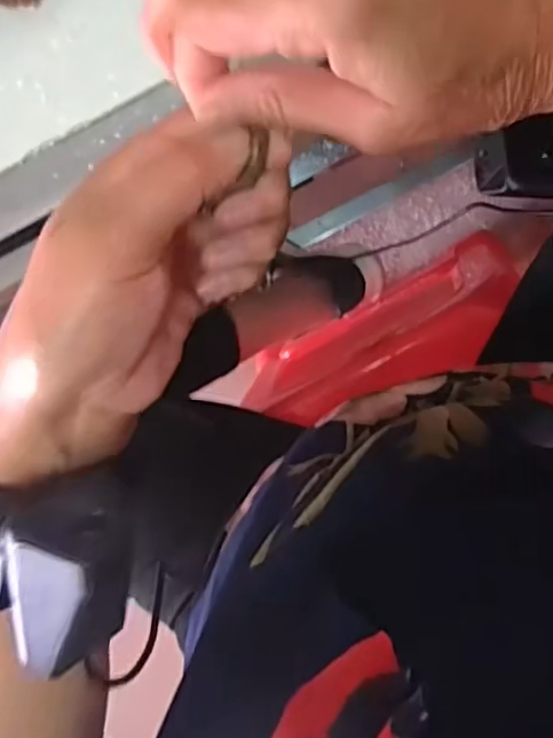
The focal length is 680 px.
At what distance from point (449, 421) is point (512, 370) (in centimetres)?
10.1

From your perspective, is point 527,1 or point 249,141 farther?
point 249,141

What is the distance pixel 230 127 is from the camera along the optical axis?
215mm

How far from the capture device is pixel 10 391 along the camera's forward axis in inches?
8.78

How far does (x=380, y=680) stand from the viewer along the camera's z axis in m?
0.238

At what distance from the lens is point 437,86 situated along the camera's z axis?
0.177m

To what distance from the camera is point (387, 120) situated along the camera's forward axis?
187 mm

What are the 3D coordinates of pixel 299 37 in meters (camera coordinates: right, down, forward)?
(0.006, -0.089, 0.172)

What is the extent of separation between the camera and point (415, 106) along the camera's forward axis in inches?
7.17

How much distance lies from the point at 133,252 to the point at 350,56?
8.7 centimetres

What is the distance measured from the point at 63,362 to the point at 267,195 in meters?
0.086

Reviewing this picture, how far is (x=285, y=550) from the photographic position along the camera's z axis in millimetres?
325

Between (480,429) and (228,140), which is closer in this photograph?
(228,140)

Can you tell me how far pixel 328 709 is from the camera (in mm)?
238

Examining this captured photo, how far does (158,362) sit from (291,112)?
9.8 centimetres

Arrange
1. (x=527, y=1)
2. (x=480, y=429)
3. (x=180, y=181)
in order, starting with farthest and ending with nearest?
(x=480, y=429) → (x=180, y=181) → (x=527, y=1)

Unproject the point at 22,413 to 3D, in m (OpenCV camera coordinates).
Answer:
(-0.077, 0.012, 0.225)

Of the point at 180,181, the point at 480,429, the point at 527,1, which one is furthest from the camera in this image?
the point at 480,429

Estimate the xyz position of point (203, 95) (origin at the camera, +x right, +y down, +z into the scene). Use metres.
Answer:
(-0.023, -0.086, 0.206)

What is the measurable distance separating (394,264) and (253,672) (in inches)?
32.95

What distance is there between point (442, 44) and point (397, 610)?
7.78 inches

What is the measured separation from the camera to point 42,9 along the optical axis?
1.113 ft
